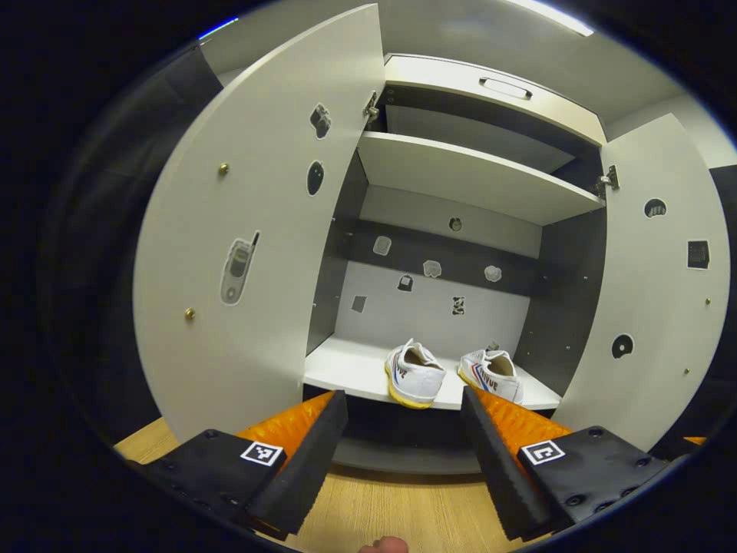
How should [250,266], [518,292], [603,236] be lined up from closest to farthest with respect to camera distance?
[250,266]
[603,236]
[518,292]

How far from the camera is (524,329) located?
1.756 ft

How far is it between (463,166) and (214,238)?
418 mm

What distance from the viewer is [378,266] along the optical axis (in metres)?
0.60

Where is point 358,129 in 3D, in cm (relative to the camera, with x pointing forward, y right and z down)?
(31.8, -2.5, -25.7)

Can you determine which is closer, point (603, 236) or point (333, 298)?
point (603, 236)

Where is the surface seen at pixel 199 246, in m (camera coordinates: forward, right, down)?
(0.118, -0.099, -0.020)

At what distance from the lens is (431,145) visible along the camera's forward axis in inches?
13.62

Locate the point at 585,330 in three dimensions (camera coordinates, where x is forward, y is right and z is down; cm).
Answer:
(30.3, 38.5, 11.2)

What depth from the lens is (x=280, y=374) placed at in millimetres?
265

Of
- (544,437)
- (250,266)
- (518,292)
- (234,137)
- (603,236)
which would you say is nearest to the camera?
(544,437)

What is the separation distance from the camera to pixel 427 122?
0.46 m

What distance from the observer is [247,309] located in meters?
0.18

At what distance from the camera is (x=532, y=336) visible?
0.49 meters

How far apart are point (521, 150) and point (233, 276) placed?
646 millimetres

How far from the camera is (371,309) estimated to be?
61.1cm

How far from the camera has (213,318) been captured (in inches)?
5.53

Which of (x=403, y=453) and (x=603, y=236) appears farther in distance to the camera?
(x=403, y=453)

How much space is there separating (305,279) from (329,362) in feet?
0.70

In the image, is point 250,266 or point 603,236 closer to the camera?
point 250,266

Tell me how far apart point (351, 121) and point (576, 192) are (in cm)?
40.7

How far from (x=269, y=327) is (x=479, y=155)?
41.6 cm

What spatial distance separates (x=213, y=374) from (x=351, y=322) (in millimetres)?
488
